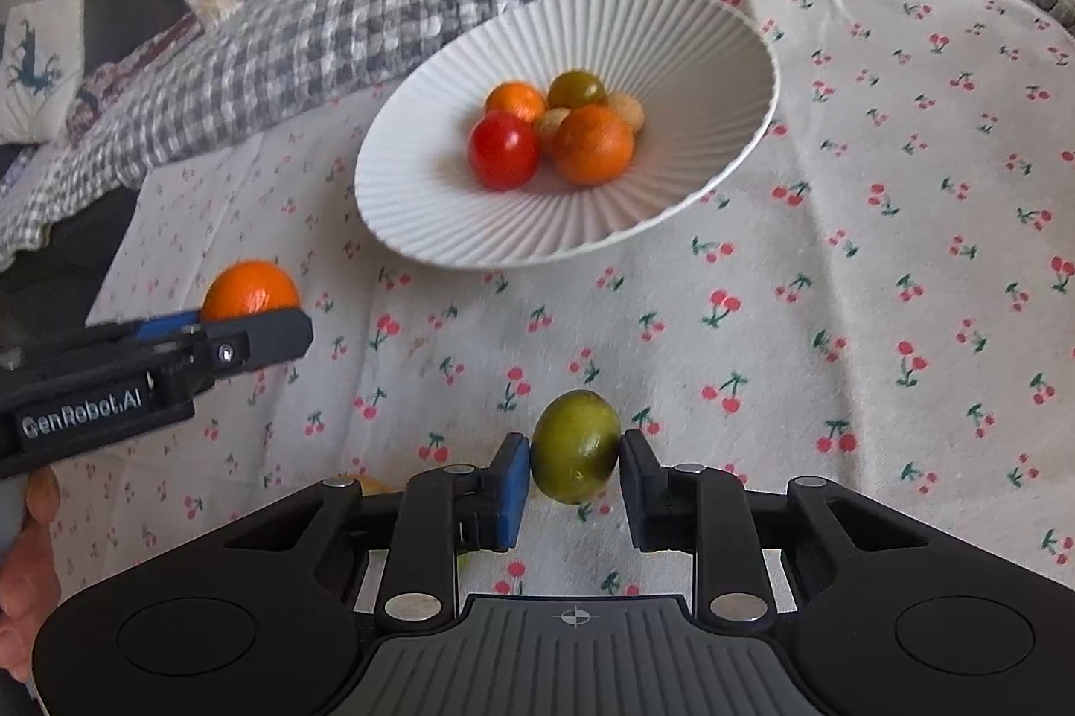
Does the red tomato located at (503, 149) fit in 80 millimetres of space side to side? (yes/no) yes
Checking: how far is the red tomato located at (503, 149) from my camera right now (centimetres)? approx. 24.8 centimetres
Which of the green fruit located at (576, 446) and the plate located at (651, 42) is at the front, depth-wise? the green fruit
